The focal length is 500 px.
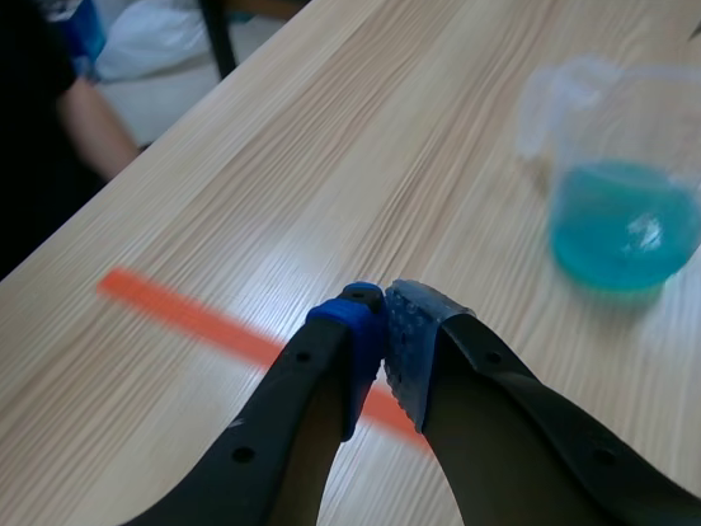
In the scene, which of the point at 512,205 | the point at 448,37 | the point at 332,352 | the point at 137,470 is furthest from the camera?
the point at 448,37

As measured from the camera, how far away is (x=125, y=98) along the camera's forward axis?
1.898m

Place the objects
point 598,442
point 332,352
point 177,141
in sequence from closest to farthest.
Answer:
point 598,442, point 332,352, point 177,141

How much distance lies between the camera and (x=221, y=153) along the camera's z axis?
1.265 ft

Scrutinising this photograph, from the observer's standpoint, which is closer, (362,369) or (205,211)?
(362,369)

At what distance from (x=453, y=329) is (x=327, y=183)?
0.279 m

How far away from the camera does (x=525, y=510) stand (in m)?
0.067

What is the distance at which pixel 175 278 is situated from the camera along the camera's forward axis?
312 mm

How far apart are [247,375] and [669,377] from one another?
21.6 cm

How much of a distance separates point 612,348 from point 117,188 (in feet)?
1.129

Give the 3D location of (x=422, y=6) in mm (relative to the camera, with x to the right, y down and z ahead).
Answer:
(71, -255, 505)

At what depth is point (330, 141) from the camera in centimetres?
38.4

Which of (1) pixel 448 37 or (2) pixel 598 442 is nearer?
(2) pixel 598 442

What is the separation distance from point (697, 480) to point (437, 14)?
1.452ft

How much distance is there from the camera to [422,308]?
94mm

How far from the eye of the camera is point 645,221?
237 millimetres

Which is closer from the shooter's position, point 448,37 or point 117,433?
point 117,433

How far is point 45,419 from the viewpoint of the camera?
258 mm

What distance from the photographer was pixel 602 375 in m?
0.250

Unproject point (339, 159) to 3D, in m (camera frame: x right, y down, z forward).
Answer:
(-0.008, -0.076, 0.370)

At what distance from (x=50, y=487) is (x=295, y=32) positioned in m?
0.431

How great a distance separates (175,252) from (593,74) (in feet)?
0.882

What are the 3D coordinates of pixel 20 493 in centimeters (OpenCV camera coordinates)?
(-16.1, 11.3, 23.5)
